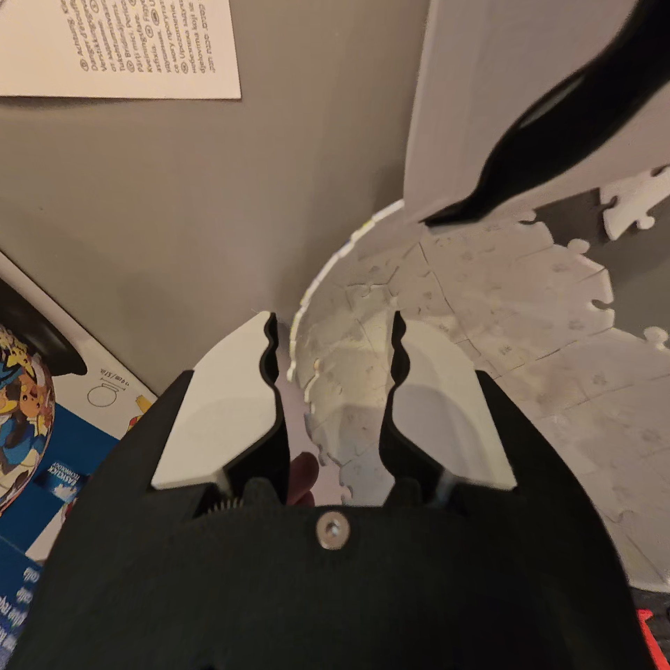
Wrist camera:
So how far is the blue printed cardboard box at (54, 453) from point (146, 124)? Measure in mm. Number only.
=> 141
So how far is point (629, 245) from point (212, 371)? Measure in mm. Number only.
=> 197
So how far is point (627, 444) from point (84, 315)? Measure in mm. Number only.
=> 248
So how far is point (195, 28) from point (228, 234)? Measure in mm. Number only.
=> 68
Please tell me the depth of the blue printed cardboard box at (54, 453) as seen from the camera. Measure in mm. Number only.
=> 120
When you look at this picture and think about how far things are from the camera, which would you say is nearer, point (627, 444) or point (629, 245)?
=> point (627, 444)
